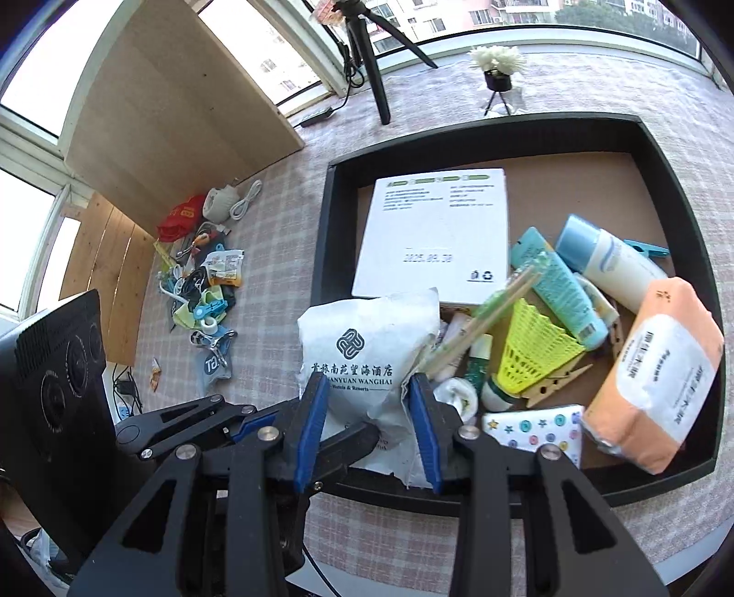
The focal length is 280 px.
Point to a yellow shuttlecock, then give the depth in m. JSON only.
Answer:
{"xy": [532, 354], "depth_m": 0.153}

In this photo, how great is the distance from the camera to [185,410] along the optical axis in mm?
149

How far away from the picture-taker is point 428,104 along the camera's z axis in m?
0.29

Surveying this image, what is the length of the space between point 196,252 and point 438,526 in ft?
1.64

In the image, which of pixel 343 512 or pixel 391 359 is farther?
pixel 343 512

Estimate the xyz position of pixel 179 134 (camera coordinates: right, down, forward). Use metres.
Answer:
(-0.317, -0.293, 0.331)

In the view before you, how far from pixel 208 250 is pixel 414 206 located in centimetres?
34.9

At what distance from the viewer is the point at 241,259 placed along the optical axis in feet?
1.22

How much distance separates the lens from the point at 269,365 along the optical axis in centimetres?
30.2

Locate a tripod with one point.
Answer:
(372, 60)

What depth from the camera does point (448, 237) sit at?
199mm

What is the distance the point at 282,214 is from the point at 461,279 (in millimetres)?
269

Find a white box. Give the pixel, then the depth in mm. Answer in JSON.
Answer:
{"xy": [436, 234], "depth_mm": 204}

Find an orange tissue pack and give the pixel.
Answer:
(656, 381)

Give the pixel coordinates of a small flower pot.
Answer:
[498,69]

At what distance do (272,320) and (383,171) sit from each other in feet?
0.68

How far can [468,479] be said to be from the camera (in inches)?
2.40

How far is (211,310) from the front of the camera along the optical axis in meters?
0.34

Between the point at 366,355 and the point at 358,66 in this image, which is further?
the point at 358,66

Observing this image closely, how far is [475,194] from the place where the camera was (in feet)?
0.64

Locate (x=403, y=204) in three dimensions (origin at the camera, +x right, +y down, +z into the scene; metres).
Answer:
(0.030, -0.086, 0.224)

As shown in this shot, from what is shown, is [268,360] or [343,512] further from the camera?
[268,360]

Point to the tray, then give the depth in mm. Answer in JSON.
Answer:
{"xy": [335, 221], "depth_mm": 258}
